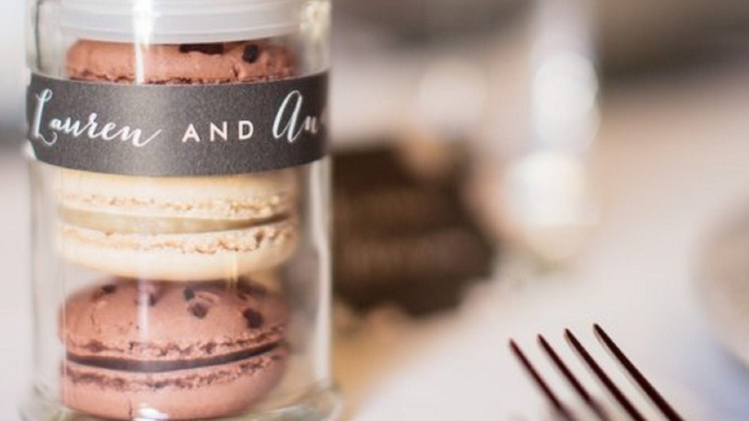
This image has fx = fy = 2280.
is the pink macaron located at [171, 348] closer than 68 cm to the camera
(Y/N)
Y
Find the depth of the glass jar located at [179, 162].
Roughly 40.4 cm
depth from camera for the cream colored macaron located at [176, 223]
Roughly 40.5 cm
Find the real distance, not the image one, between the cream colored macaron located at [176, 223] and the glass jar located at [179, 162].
Roughly 1.1 cm
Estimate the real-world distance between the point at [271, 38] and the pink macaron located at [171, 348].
Roughly 6.0 cm
